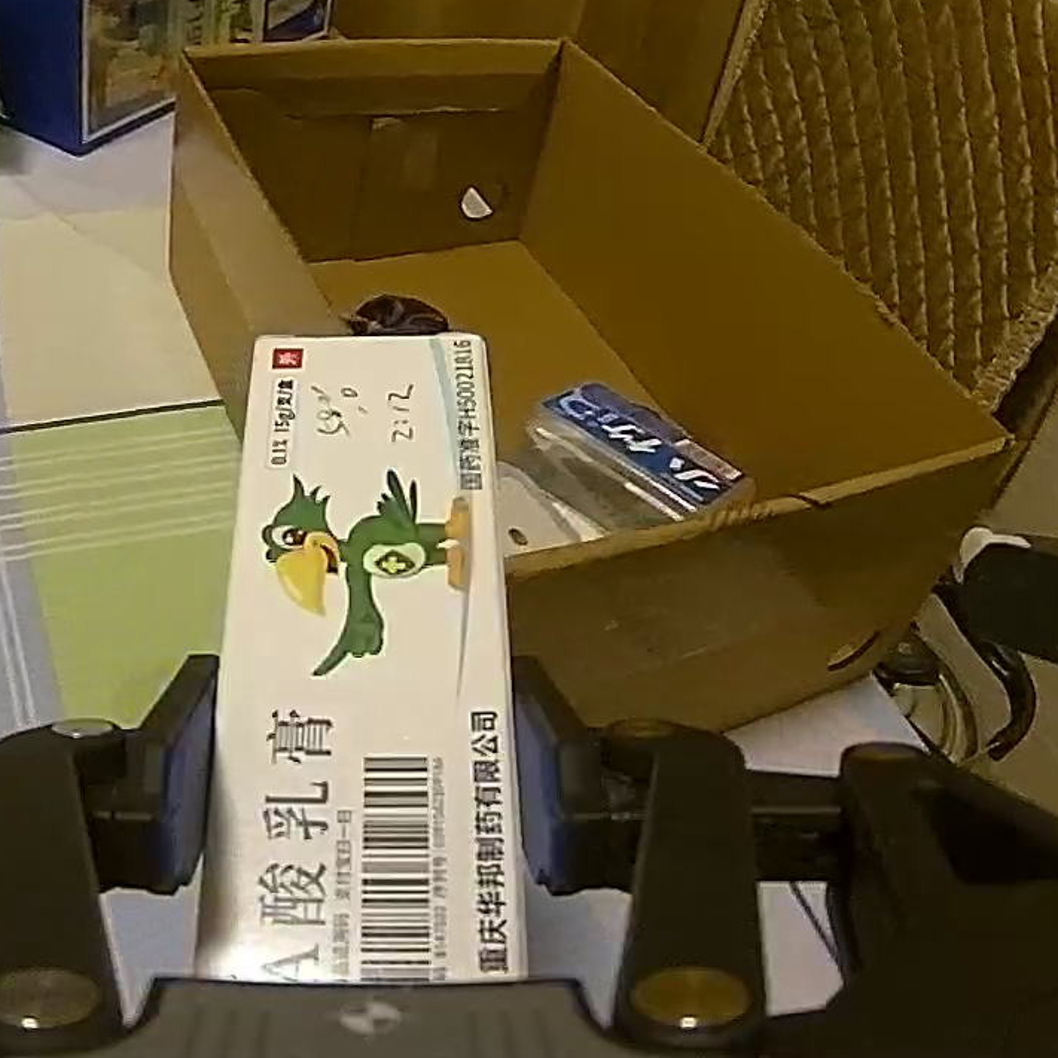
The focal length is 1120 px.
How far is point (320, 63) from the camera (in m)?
0.52
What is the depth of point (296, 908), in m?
0.12
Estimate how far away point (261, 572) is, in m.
0.15
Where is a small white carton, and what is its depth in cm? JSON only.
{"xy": [360, 813], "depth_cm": 12.6}
